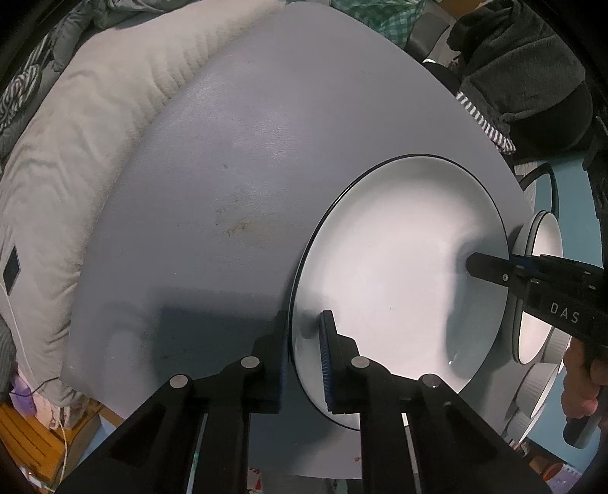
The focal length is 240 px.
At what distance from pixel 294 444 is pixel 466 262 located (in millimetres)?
199

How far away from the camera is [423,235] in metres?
0.141

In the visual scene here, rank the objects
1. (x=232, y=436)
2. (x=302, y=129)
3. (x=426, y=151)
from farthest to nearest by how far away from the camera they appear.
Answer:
(x=426, y=151) → (x=302, y=129) → (x=232, y=436)

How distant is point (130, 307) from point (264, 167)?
11.8 cm

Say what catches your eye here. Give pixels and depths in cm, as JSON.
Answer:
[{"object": "grey table", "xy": [228, 170], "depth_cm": 12.3}, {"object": "white plate", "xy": [400, 266], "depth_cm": 14.1}]

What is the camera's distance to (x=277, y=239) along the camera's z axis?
131 millimetres

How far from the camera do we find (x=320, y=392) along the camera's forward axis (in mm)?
110

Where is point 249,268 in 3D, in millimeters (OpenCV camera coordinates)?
(-30, 12, 128)

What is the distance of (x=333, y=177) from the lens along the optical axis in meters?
0.136

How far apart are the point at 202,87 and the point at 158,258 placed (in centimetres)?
11.0

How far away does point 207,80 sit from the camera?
0.378 feet

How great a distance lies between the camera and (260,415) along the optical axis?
133 mm

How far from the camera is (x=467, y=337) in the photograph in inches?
5.80

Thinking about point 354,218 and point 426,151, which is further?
point 426,151

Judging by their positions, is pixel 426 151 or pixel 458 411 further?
pixel 426 151

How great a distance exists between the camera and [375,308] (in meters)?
0.139

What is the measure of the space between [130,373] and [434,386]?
17.5 cm

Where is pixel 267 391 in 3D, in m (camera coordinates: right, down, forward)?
(-0.012, 0.047, 0.066)
